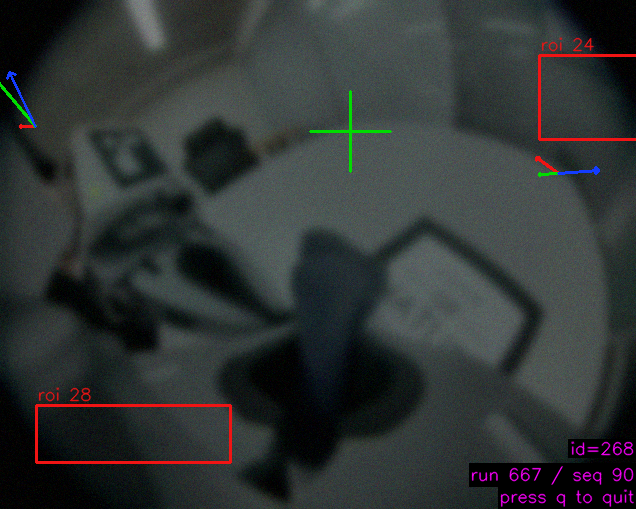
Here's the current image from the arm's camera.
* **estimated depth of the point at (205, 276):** 4.4 in
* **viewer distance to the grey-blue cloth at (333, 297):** 3.3 in
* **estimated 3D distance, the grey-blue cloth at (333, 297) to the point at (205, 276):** 4.4 in
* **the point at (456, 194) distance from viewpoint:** 6.6 in
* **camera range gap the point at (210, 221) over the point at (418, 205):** 7.4 in
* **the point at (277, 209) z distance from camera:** 10.6 in
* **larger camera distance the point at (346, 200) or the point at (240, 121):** the point at (240, 121)
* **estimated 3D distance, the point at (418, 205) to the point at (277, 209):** 9.1 in
